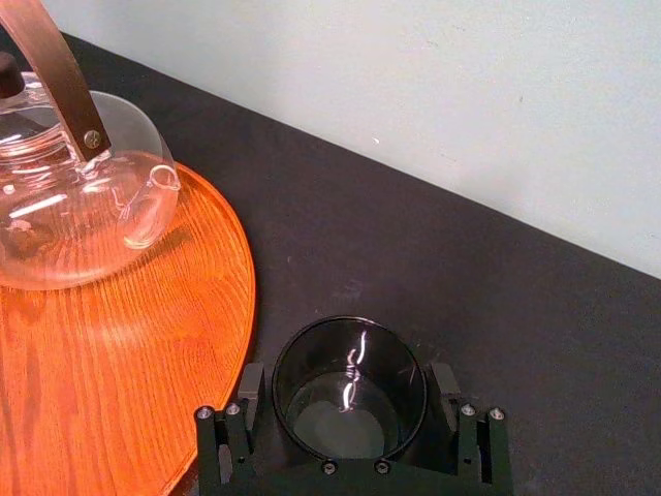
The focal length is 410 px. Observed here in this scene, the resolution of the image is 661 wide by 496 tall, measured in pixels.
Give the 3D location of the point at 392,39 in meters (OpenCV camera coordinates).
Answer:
(0.044, -0.158, 0.297)

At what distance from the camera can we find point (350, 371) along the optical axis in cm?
21.0

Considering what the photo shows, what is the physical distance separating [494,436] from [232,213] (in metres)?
0.227

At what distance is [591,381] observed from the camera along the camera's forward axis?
0.238 m

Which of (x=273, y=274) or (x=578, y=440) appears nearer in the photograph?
(x=578, y=440)

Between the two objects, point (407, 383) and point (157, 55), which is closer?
point (407, 383)

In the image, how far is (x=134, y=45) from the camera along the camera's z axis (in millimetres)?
475

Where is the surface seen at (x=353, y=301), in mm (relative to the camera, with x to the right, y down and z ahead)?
(14, 31, 270)

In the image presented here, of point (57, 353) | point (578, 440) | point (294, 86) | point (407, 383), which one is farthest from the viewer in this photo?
point (294, 86)

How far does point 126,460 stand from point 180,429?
0.090 feet

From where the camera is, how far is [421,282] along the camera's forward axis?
282 mm

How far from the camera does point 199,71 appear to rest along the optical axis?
0.437m

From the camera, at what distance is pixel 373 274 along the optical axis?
286mm

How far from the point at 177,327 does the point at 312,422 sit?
107 millimetres

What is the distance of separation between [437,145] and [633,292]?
0.584 feet

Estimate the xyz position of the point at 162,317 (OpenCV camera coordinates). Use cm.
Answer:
(-10.7, 4.0, 25.4)

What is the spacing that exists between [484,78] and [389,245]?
13.3cm

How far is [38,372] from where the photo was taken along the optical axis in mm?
228

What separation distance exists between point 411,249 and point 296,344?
0.473ft

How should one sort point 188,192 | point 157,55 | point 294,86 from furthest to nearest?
point 157,55 > point 294,86 > point 188,192

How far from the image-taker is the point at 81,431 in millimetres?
208

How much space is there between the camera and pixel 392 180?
356 millimetres

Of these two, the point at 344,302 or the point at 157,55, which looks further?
the point at 157,55
